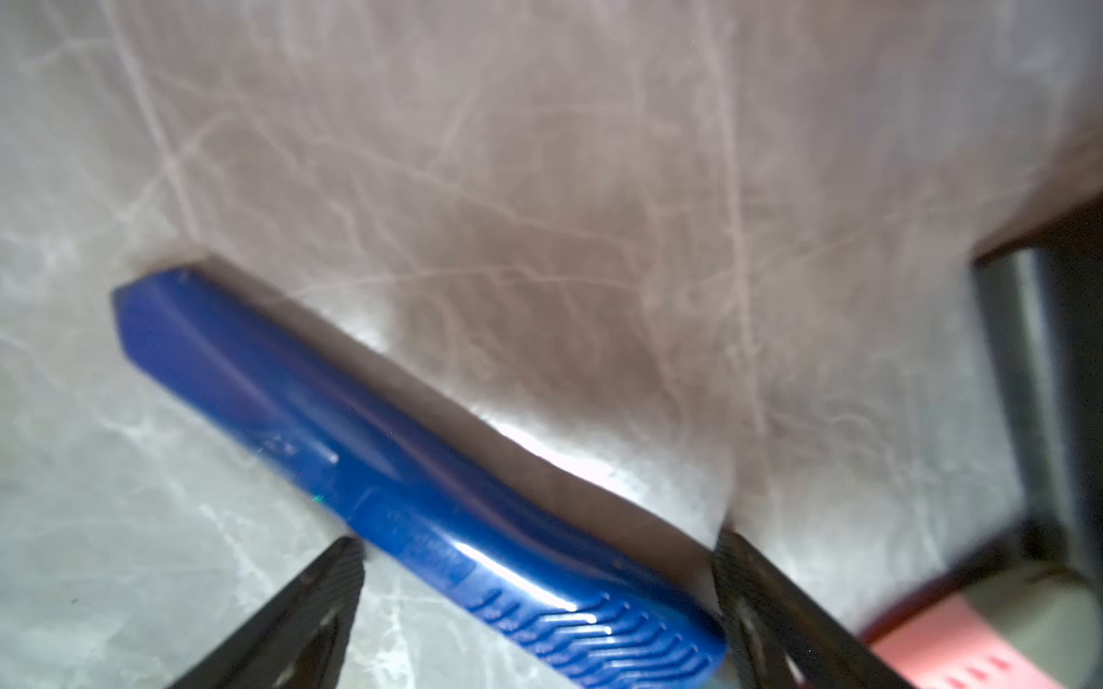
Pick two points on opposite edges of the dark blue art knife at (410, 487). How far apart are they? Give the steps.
Real size ≈ 2.5 cm
Edge pixels: (373, 544), (441, 441)
Size in the image = √((441 − 373)² + (544 − 441)²) = 123 px
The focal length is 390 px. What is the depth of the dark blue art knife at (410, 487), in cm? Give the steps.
Distance from the camera = focal length × real size / size in the image = 390 × 2.5 / 123 = 7.9 cm
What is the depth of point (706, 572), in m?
0.10
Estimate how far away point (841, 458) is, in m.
0.08
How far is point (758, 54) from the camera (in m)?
0.06
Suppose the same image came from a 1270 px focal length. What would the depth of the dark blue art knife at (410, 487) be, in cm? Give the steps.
Distance from the camera = focal length × real size / size in the image = 1270 × 2.5 / 123 = 25.8 cm
